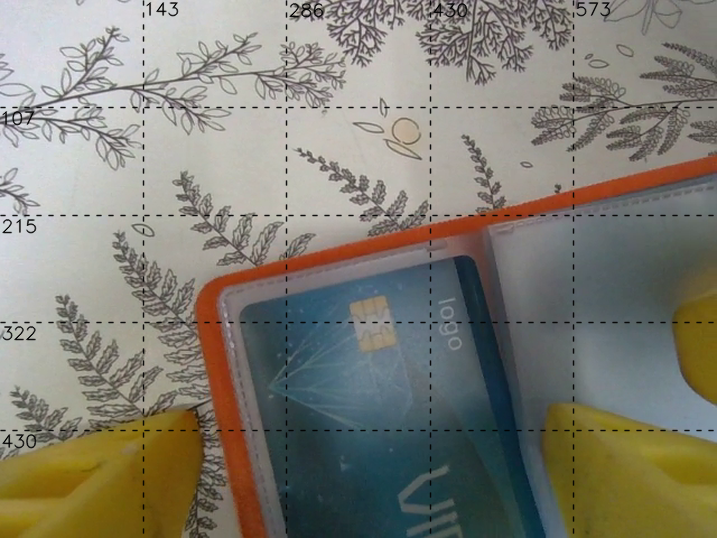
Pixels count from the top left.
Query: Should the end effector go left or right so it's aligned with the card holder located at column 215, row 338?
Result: Left
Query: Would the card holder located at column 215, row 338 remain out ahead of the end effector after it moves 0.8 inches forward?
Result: Nope
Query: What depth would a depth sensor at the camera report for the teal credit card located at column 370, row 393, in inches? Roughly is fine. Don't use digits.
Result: Four inches
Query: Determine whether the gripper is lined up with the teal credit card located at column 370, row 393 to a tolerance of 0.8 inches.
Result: Yep
